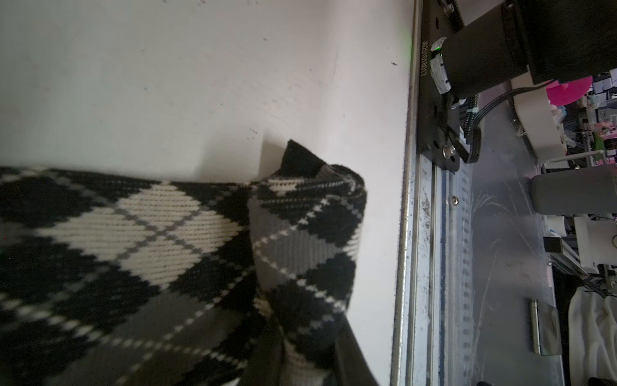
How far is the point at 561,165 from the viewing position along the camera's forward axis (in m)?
0.491

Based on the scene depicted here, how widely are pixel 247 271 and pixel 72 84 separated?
0.294 ft

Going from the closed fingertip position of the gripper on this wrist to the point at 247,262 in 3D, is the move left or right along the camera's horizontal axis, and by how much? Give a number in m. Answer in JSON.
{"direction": "left", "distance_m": 0.026}

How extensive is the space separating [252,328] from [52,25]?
12.7 cm

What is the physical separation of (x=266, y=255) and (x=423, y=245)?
17.2cm

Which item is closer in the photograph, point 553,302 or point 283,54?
point 283,54

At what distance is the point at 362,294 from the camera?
0.147m

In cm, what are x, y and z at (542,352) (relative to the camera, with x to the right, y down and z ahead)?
(37.0, 23.6, 33.9)

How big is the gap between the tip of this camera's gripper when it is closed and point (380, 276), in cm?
8.6

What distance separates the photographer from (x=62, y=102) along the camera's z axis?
0.241ft

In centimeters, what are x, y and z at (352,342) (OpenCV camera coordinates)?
(1.4, 4.5, 7.0)

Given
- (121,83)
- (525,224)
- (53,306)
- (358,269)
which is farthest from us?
(525,224)

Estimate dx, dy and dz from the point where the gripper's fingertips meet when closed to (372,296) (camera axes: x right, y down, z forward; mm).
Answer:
(46, 18, 58)

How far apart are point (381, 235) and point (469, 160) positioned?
16.1 cm

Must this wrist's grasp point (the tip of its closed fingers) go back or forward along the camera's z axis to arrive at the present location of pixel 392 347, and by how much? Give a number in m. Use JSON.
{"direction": "forward", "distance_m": 0.068}

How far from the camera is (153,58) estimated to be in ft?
0.295

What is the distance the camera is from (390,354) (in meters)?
0.157

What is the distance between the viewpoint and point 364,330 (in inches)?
5.67

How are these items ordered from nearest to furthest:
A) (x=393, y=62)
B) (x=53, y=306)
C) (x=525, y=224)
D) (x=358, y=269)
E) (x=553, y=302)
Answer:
(x=53, y=306), (x=358, y=269), (x=393, y=62), (x=525, y=224), (x=553, y=302)

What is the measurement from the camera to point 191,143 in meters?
0.095

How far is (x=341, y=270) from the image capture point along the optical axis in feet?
0.234

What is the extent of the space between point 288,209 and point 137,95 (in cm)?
7.5

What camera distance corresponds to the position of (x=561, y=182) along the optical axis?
415 millimetres

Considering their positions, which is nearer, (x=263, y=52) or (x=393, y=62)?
(x=263, y=52)

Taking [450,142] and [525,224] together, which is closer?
[450,142]

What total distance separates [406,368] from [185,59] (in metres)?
0.234

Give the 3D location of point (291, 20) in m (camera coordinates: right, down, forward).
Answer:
(-0.010, -0.101, 0.135)
